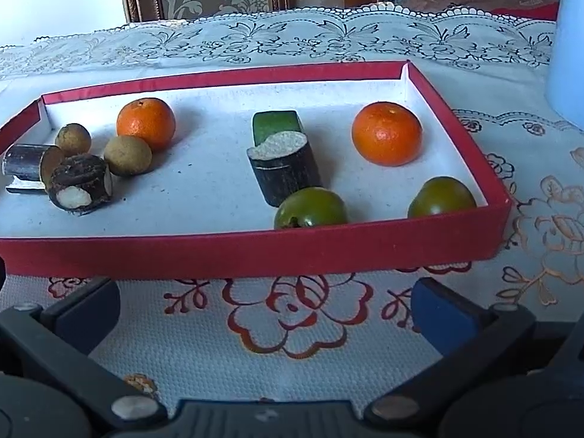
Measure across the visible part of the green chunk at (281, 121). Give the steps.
Actual size ≈ 2.8 cm
Edges: (253, 130), (298, 117)
Size in the image = √((298 − 253)² + (130 − 117)²) = 47 px
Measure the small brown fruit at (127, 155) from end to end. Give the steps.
Actual size ≈ 2.6 cm
Edges: (125, 176), (129, 136)
Size in the image = √((129 − 125)² + (176 − 136)²) = 40 px
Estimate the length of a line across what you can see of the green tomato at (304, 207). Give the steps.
Actual size ≈ 3.0 cm
Edges: (277, 210), (343, 203)
Size in the image = √((343 − 277)² + (210 − 203)²) = 66 px
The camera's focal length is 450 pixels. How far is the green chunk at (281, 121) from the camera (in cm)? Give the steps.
Depth = focal length × actual size ÷ size in the image = 450 × 2.8 ÷ 47 = 26.8 cm
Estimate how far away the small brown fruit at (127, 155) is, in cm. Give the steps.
Depth = focal length × actual size ÷ size in the image = 450 × 2.6 ÷ 40 = 29.2 cm
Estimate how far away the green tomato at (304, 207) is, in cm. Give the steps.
Depth = focal length × actual size ÷ size in the image = 450 × 3.0 ÷ 66 = 20.5 cm
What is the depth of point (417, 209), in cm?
19.7
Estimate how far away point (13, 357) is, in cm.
7.3
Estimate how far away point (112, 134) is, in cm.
34.1
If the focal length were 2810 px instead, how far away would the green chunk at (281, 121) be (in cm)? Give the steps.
Depth = focal length × actual size ÷ size in the image = 2810 × 2.8 ÷ 47 = 167.4 cm
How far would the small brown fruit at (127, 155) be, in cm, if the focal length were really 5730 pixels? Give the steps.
Depth = focal length × actual size ÷ size in the image = 5730 × 2.6 ÷ 40 = 372.4 cm
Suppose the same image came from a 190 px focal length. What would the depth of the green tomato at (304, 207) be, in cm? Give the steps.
Depth = focal length × actual size ÷ size in the image = 190 × 3.0 ÷ 66 = 8.6 cm
